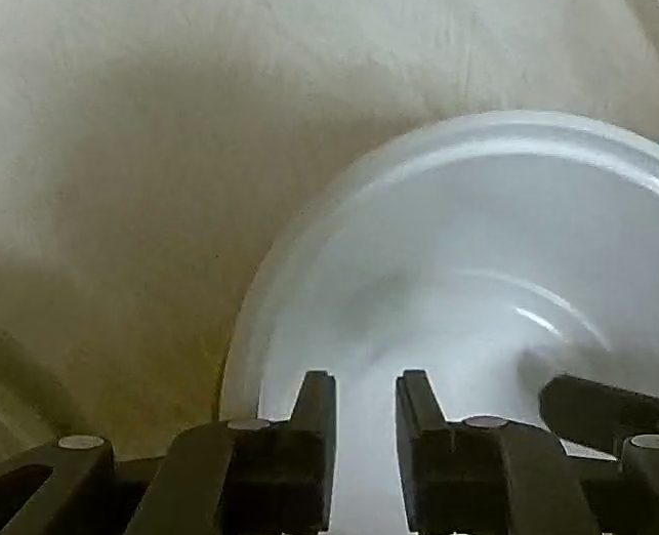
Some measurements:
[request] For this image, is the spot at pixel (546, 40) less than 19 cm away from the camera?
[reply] no
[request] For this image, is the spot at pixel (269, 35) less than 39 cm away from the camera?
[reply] yes
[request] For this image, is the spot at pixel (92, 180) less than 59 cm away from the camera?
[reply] yes
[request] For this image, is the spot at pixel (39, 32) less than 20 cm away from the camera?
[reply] no
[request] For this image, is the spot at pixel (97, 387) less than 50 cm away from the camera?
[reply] yes
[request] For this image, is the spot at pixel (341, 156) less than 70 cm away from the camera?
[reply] yes
